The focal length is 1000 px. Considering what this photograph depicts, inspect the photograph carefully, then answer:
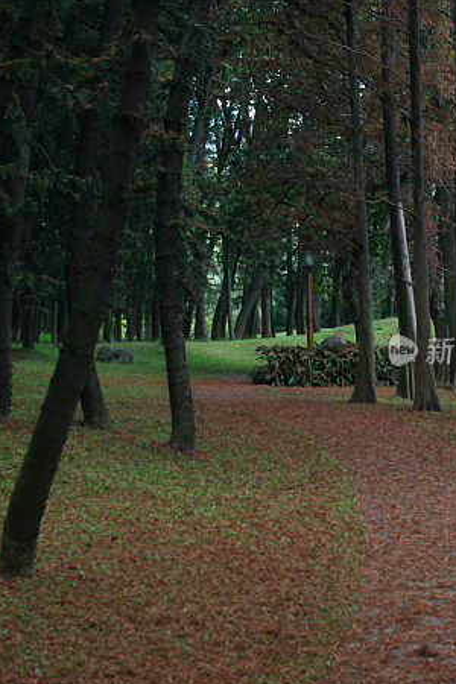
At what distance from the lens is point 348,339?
121ft

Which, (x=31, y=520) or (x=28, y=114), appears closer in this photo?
(x=31, y=520)

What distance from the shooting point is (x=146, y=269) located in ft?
126

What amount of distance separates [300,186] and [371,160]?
2.62m

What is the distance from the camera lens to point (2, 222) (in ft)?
48.6

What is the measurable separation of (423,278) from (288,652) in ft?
50.2

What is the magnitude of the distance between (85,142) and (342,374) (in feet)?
60.4

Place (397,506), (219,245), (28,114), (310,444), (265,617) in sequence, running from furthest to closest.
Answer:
1. (219,245)
2. (310,444)
3. (28,114)
4. (397,506)
5. (265,617)

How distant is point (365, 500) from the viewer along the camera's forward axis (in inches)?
458

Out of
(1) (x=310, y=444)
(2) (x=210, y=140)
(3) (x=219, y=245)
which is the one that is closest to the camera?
(1) (x=310, y=444)

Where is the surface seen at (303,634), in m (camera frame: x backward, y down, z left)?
(-6.68, 1.96, -0.50)

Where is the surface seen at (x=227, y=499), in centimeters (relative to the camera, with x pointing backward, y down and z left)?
(-1146, 180, 1)

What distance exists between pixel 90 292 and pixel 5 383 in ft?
25.9

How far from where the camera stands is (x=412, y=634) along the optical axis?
6.70m

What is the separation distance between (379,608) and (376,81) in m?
17.8

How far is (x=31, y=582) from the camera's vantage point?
760 centimetres

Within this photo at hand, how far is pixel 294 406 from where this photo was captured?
23.4m

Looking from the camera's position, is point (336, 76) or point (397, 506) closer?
point (397, 506)

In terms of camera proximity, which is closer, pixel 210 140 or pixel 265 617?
pixel 265 617

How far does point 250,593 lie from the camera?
7.64 meters

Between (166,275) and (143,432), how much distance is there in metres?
3.25

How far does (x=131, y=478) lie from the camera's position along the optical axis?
485 inches

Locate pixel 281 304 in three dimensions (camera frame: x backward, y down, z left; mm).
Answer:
(-74921, -2782, -4033)
